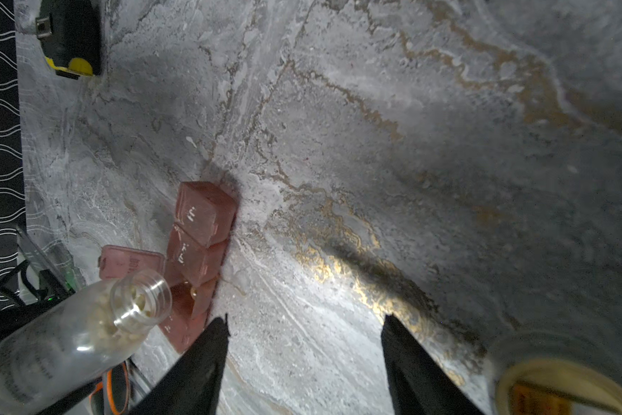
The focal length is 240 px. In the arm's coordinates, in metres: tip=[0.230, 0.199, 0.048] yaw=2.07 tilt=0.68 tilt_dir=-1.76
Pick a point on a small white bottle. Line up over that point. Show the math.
Small white bottle: at (79, 339)
Spot straight below the gripper: (342, 291)
Gap right in the image ≈ -0.127 m
Gap up in the image ≈ -0.028 m
Image right, in the arm's axes = (cos(yaw), sin(yaw)) = (cos(2.07), sin(2.07)) = (-0.479, 0.878)
Image up, in the arm's axes = (-sin(yaw), cos(yaw)) = (-0.878, -0.479)
Move = gap right × image right + gap up × image up = -0.127 × (-0.479, 0.878) + (-0.028) × (-0.878, -0.479) = (0.085, -0.098) m
Goal = tip + move = (0.230, 0.199) + (0.085, -0.098) = (0.315, 0.101) m
Distance to move = √(0.085² + (-0.098)²) = 0.130 m
Lined up before the move (within 0.02 m)? 0.130 ≥ 0.02, so no
